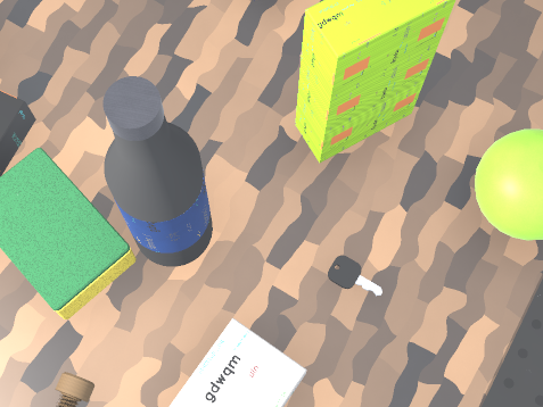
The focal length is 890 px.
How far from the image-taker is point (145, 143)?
0.479m

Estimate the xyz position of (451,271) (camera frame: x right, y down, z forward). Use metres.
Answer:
(0.135, 0.051, 0.673)

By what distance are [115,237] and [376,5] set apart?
9.74 inches

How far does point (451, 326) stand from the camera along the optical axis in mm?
660

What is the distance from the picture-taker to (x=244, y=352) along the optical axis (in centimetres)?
62.6

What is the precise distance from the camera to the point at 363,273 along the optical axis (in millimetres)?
671

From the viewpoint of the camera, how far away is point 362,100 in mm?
621

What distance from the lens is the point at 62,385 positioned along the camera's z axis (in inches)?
24.44

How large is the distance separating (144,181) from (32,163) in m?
0.172

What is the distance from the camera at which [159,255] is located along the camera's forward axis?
64.1 centimetres

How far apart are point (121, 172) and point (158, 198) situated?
28 mm

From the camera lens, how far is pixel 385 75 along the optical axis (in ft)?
1.970

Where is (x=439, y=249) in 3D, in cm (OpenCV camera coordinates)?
(12.8, 3.5, 67.8)

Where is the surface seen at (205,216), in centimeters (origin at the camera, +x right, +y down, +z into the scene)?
(-4.6, 0.9, 61.9)

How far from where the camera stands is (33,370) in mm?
647
